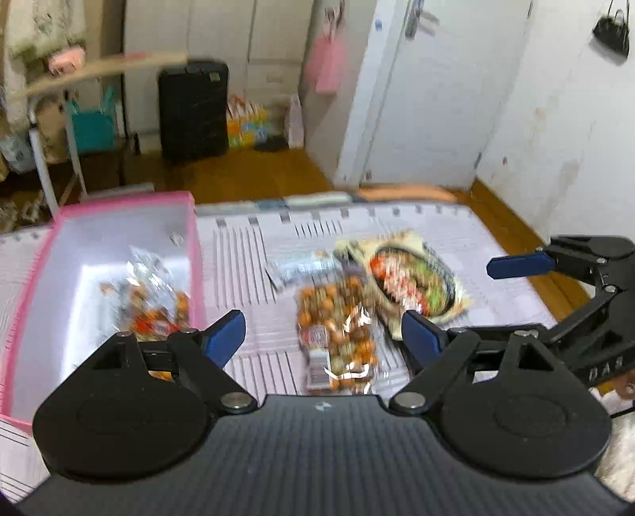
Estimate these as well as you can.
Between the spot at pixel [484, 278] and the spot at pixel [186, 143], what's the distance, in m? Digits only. 1.437
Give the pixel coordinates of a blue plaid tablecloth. not found
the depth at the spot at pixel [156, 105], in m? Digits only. 1.254
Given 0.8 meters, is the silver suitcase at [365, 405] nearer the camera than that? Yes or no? silver suitcase not found
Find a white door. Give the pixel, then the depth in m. [440, 91], 1.227 meters
